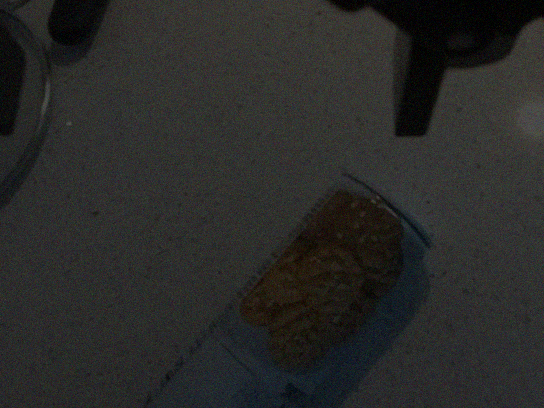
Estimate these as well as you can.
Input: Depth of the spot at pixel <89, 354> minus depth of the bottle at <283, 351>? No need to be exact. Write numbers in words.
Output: Ninety millimetres.
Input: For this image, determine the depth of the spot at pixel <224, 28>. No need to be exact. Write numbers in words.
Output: Four hundred forty-three millimetres.
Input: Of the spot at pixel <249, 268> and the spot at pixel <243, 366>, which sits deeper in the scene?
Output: The spot at pixel <249, 268>.
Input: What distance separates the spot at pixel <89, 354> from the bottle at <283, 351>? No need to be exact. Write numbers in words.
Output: One hundred thirty-eight millimetres.
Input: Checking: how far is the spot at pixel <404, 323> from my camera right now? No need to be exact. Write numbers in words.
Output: Three hundred forty-five millimetres.
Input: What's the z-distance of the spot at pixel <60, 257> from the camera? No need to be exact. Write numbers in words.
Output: Four hundred eighteen millimetres.
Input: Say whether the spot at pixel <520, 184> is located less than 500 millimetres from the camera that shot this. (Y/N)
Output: Y.
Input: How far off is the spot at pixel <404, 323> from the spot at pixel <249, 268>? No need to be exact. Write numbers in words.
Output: Ninety millimetres.
